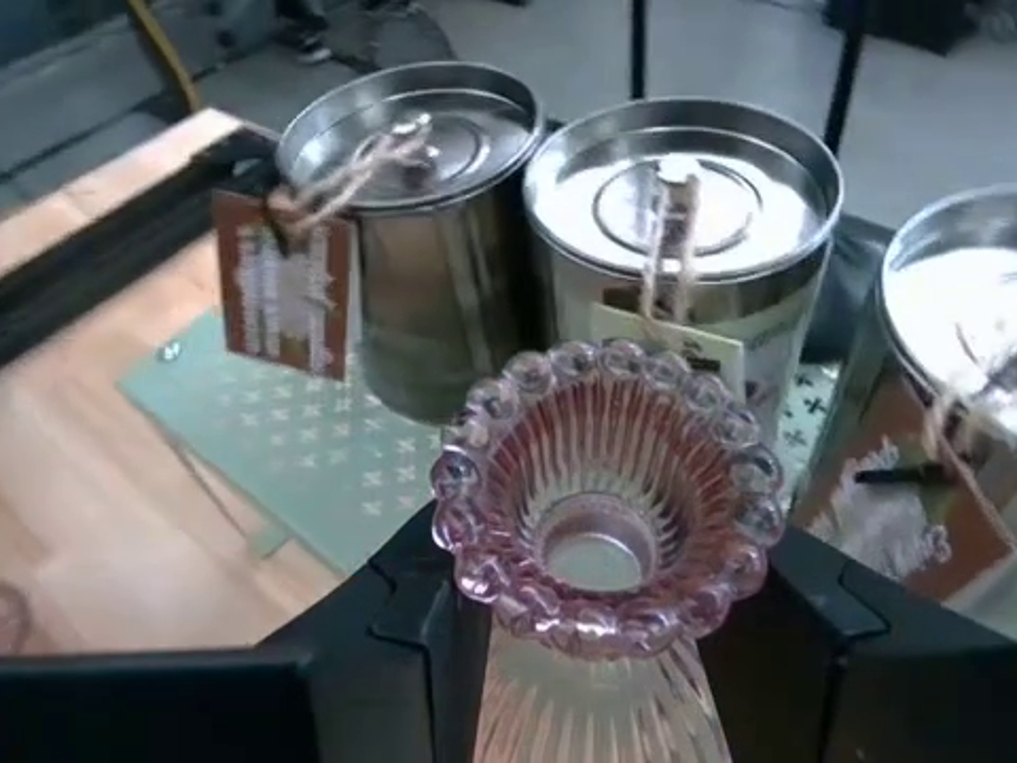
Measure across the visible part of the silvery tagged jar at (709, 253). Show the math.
Physical span ≈ 7.2 cm
Edges: (526, 193), (815, 289)
Span in the image = √((815 - 526)² + (289 - 193)²) = 305 px
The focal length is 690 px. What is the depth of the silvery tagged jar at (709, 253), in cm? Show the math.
Depth = focal length · physical span / span in the image = 690 · 7.2 / 305 = 16.3 cm
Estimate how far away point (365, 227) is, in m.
0.17
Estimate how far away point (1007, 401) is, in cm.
11.2
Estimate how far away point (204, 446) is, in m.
0.24
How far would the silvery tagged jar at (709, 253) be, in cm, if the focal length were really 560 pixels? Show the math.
Depth = focal length · physical span / span in the image = 560 · 7.2 / 305 = 13.2 cm
